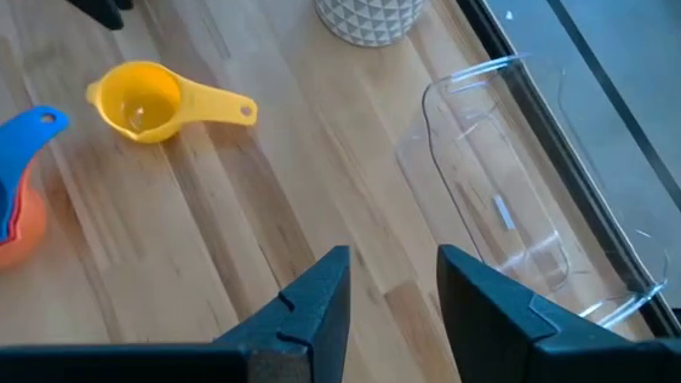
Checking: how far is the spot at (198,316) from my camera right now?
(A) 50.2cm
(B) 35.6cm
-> (B) 35.6cm
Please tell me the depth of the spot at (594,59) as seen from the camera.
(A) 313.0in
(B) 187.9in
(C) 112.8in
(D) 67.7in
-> (D) 67.7in
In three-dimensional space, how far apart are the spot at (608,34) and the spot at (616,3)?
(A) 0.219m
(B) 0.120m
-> (A) 0.219m
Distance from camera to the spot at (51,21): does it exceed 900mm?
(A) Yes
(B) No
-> (B) No
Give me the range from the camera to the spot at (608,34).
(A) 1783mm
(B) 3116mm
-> (A) 1783mm
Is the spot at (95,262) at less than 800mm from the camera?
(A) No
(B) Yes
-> (B) Yes
